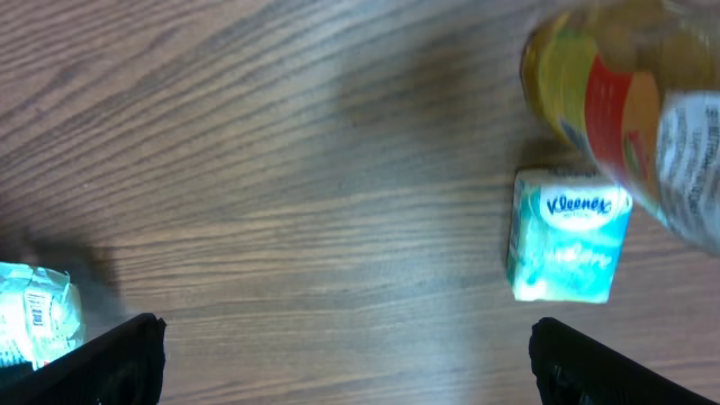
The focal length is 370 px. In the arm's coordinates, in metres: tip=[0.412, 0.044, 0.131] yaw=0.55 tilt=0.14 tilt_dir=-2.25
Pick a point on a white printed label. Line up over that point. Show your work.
White printed label: pixel (689, 133)
Going straight down, the gripper lands at: (388, 155)
Error right in the image ≈ 0.067 m
Error up in the image ≈ 0.053 m
Image right, in the arm's axes = (cos(yaw), sin(yaw)) = (cos(0.55), sin(0.55)) = (0.853, 0.523)
Image up, in the arm's axes = (-sin(yaw), cos(yaw)) = (-0.523, 0.853)
Move = error right × image right + error up × image up = 0.067 × (0.853, 0.523) + 0.053 × (-0.523, 0.853) = (0.029, 0.080) m
Target = tip + move = (0.412, 0.044) + (0.029, 0.080) = (0.441, 0.124) m
Length of the move = √(0.029² + 0.080²) = 0.085 m
Lined up already (within 0.02 m)? 0.085 ≥ 0.02, so no
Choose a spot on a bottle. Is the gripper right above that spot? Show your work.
Bottle: pixel (621, 73)
Going straight down, the gripper lands at: (388, 155)
Error right in the image ≈ 0.066 m
Error up in the image ≈ 0.060 m
Image right, in the arm's axes = (cos(yaw), sin(yaw)) = (cos(0.55), sin(0.55)) = (0.853, 0.523)
Image up, in the arm's axes = (-sin(yaw), cos(yaw)) = (-0.523, 0.853)
Move = error right × image right + error up × image up = 0.066 × (0.853, 0.523) + 0.060 × (-0.523, 0.853) = (0.025, 0.086) m
Target = tip + move = (0.412, 0.044) + (0.025, 0.086) = (0.437, 0.130) m
Length of the move = √(0.025² + 0.086²) = 0.090 m
Lined up (within 0.02 m)? 0.090 ≥ 0.02, so no
